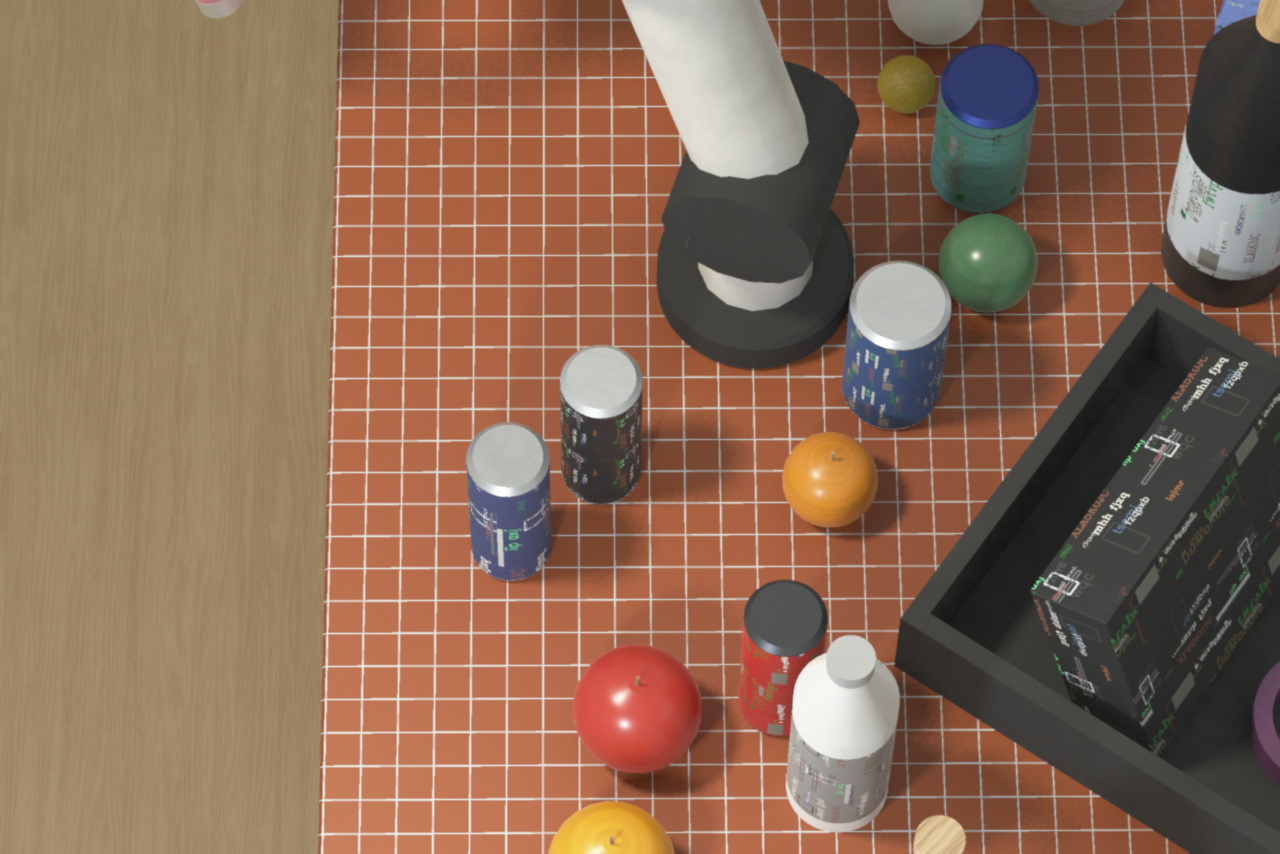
The real-world distance between the box at 1172,555 and the ball at 988,263 is approximately 0.29 metres.
Measured in 3D, the distance from the bottle at 842,737 to the can at 509,500 is 0.27 metres.
The box at 1172,555 appears at a camera distance of 2.98 metres.
Pixel 729,190 and pixel 273,836 sit about 1.17 metres from each other.
